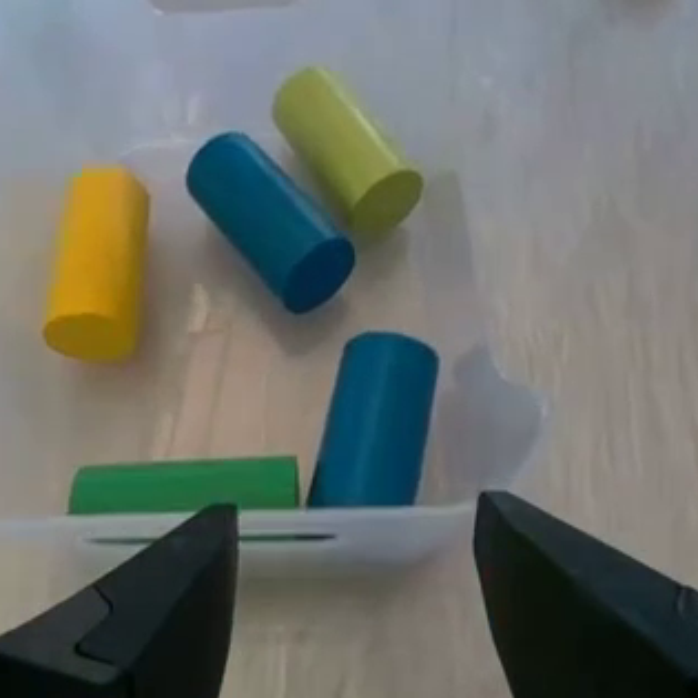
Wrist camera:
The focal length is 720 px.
**To grasp the yellow-green cylinder at [364, 173], what opening width is needed in inches?**
1.0

**Determine whether the yellow block at [94, 298] is narrower than 2 inches.**
yes

**Need to know how long the yellow-green cylinder at [364, 173] is before moving on. I need it in inches.**
2.5

**In three-dimensional space, how far apart are the yellow block at [94, 298] and the yellow-green cylinder at [364, 173] in inches?**
3.7

**How long is the yellow block at [94, 298] in actual size in inches?**
2.6

**Give the depth of the yellow block at [94, 298] relative to the camera. I need it in inches.**
8.6

